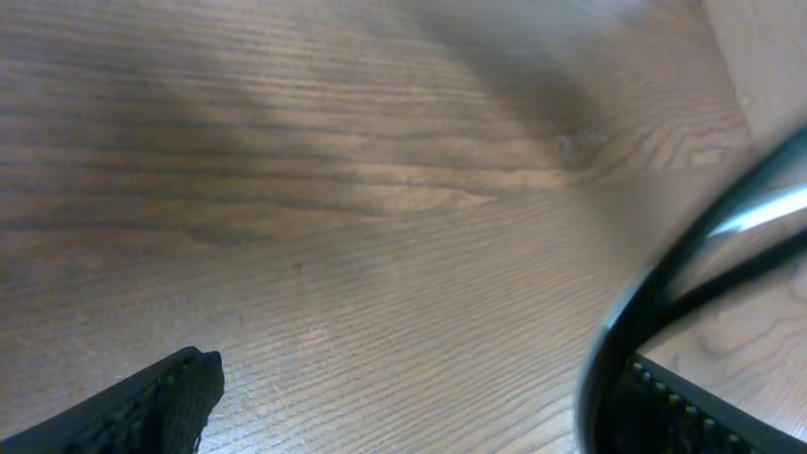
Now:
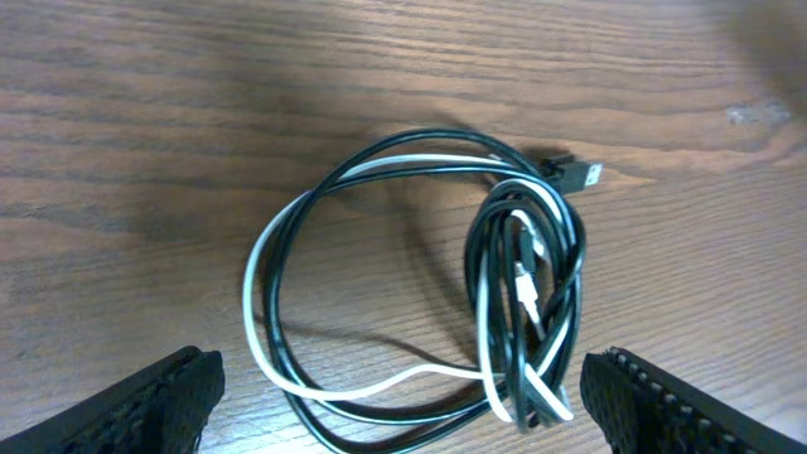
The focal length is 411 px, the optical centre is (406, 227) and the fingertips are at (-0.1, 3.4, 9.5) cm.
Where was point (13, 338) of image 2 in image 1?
out of view
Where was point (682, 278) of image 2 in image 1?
[526, 281]
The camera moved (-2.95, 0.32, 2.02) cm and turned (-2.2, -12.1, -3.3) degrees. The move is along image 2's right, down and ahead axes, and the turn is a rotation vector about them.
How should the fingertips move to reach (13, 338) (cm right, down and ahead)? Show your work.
Same point in image 1: out of view, so can't triangulate
Depth ≈ 13.9 cm
Right of the camera ≈ -13.5 cm
Down from the camera ≈ 3.8 cm
Offset = (right, down, depth) - fingertips = (-13.5, 3.8, 13.9) - (-0.1, 3.4, 9.5) = (-13.4, 0.4, 4.4) cm
Between the fingers? no
